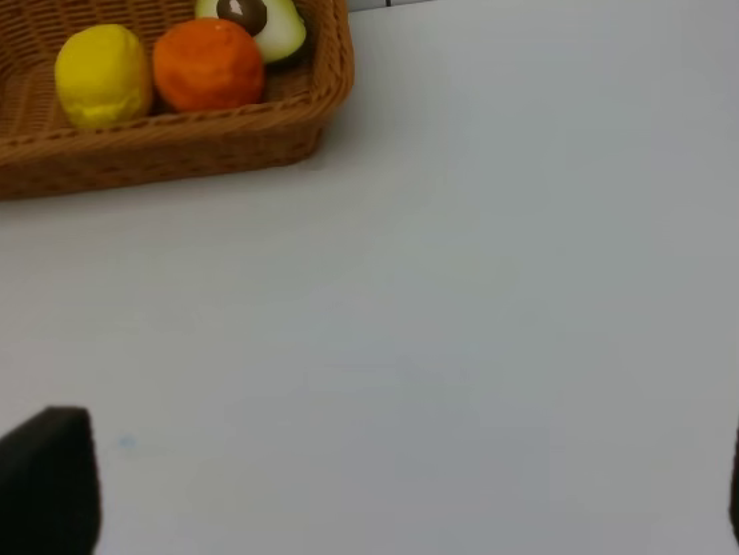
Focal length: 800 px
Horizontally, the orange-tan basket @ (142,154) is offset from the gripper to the left.
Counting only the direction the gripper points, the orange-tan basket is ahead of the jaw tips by 15.5 inches.
